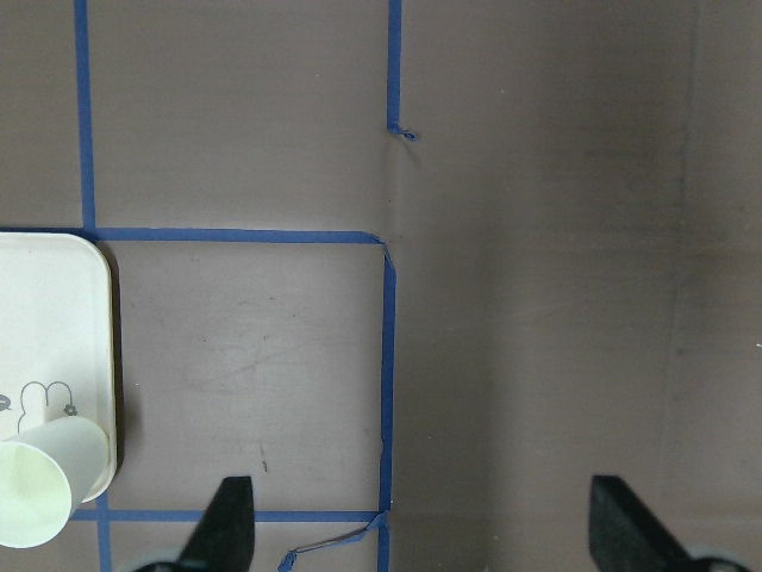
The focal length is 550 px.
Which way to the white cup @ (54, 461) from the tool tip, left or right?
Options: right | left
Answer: left
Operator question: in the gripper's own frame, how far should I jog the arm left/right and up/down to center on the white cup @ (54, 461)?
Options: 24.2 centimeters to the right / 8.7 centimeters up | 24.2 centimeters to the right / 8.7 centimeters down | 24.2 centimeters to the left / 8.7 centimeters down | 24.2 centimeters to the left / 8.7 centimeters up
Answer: 24.2 centimeters to the left / 8.7 centimeters down
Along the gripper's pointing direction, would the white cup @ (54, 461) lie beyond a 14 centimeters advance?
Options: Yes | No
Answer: Yes
